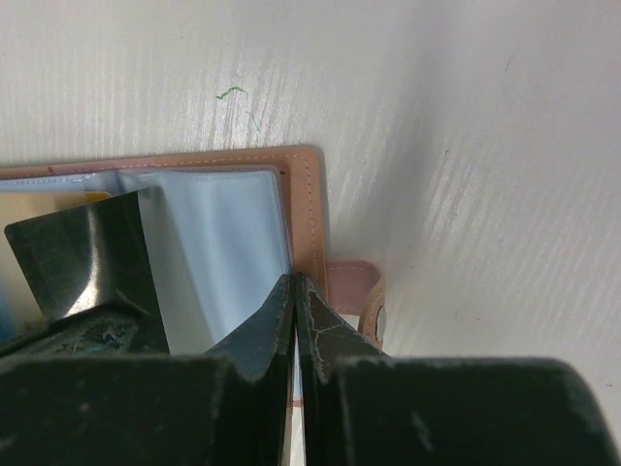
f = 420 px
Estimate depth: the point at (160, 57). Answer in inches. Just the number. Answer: 5.4
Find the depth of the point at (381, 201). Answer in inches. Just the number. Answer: 5.5
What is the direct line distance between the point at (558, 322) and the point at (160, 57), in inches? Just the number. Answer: 6.3
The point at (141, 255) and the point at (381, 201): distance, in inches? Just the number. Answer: 3.5
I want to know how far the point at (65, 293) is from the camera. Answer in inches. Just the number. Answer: 5.8
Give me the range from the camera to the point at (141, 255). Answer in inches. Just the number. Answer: 6.0
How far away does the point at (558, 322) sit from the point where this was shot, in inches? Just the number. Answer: 5.7
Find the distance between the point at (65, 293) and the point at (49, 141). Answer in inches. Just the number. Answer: 2.3
